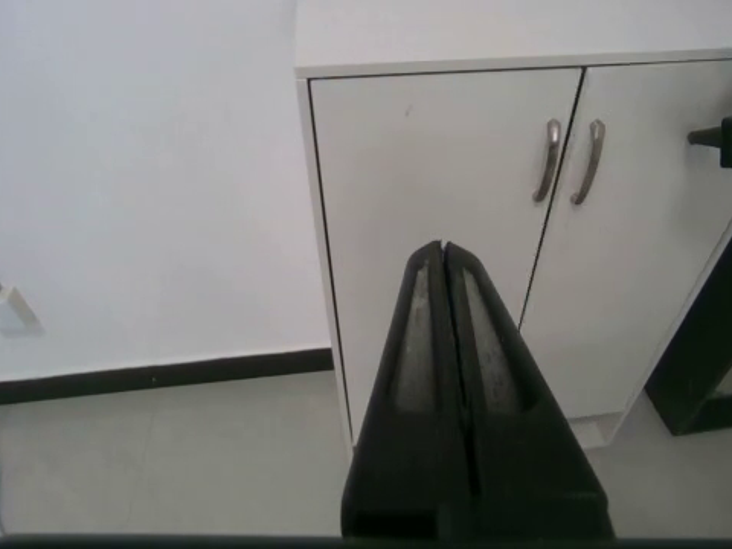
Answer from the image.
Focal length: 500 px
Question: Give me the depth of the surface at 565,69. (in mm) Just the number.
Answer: 421

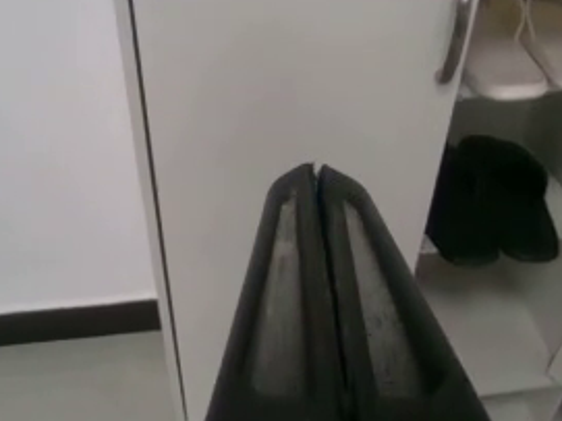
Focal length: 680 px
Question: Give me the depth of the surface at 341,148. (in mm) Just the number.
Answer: 535

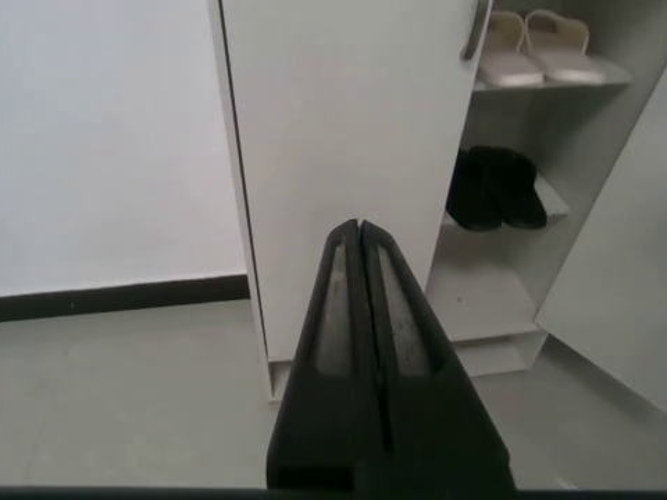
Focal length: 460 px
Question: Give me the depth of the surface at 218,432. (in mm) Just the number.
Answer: 781

